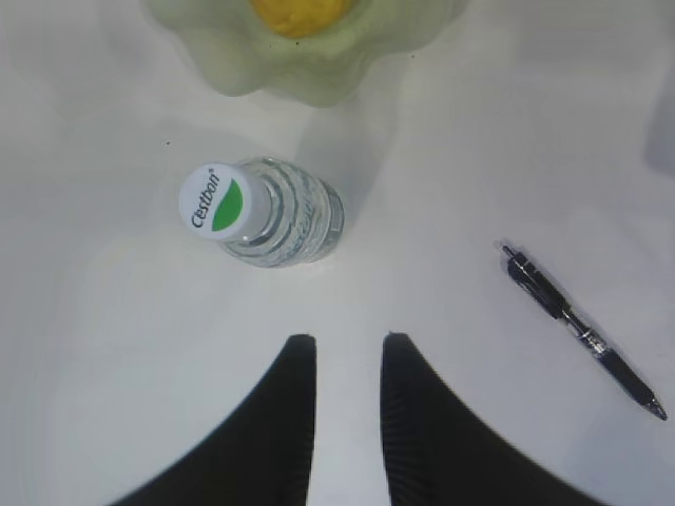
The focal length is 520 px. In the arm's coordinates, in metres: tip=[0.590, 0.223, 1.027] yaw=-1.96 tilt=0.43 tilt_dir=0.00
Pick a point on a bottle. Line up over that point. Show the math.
Bottle: at (269, 216)
Going straight down, the gripper lands at: (403, 291)
Gap right in the picture ~ -0.049 m
Gap up in the picture ~ 0.043 m
Picture right, in the arm's axes = (cos(yaw), sin(yaw)) = (cos(-1.96), sin(-1.96)) = (-0.379, -0.925)
Picture up, in the arm's axes = (-sin(yaw), cos(yaw)) = (0.925, -0.379)
Move = gap right * picture right + gap up * picture up = -0.049 * (-0.379, -0.925) + 0.043 * (0.925, -0.379) = (0.058, 0.029) m
Goal = tip + move = (0.590, 0.223) + (0.058, 0.029) = (0.648, 0.252) m
Length of the move = sqrt(0.058**2 + 0.029**2) = 0.065 m
Lined up already (within 0.02 m)? 0.065 >= 0.02, so no
